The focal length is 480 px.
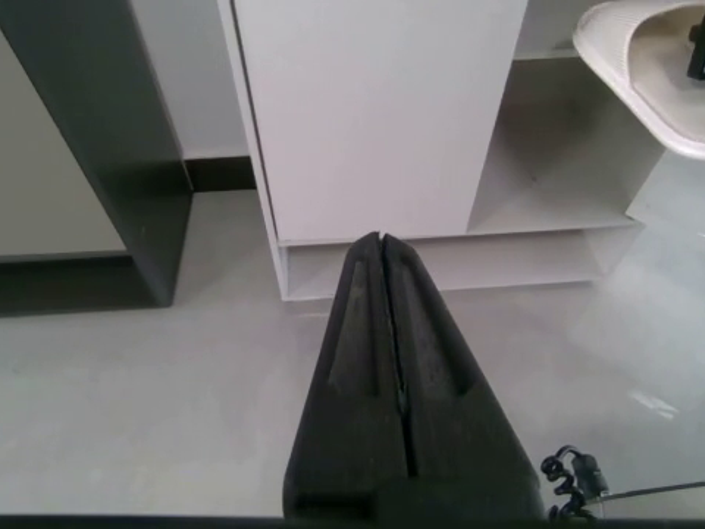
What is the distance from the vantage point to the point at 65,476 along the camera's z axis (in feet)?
2.016

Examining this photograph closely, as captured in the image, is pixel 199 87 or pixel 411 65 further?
pixel 199 87

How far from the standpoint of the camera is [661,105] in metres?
0.391

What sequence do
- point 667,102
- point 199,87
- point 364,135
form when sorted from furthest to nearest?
point 199,87 > point 364,135 > point 667,102

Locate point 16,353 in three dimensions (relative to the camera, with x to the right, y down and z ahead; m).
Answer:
(-0.514, 0.136, 0.717)

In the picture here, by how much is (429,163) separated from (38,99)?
42.3cm

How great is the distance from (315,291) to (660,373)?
1.735 ft

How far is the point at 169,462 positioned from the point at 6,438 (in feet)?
0.770

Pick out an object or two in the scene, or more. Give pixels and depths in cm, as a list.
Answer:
- floor [93,397]: 67.8 cm

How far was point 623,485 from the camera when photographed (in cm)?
61.5

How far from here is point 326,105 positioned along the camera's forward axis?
513mm

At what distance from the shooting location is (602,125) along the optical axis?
741 millimetres

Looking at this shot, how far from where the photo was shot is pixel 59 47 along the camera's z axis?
0.497 m

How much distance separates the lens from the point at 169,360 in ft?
2.340

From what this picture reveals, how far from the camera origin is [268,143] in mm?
545

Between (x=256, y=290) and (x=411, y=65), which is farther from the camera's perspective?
(x=256, y=290)

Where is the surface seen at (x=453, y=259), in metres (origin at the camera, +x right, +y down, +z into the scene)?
(0.164, -0.008, 0.790)

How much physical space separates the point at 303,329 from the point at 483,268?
307mm
